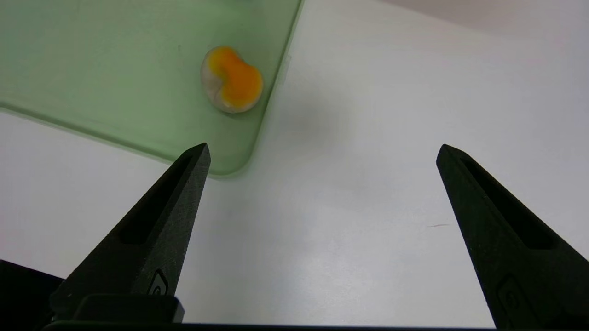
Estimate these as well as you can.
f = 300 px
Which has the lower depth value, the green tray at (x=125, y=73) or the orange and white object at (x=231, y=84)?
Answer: the orange and white object
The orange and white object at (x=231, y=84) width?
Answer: 58 mm
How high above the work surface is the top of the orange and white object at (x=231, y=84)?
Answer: 51 mm
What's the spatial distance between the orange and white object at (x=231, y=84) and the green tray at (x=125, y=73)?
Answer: 126 mm
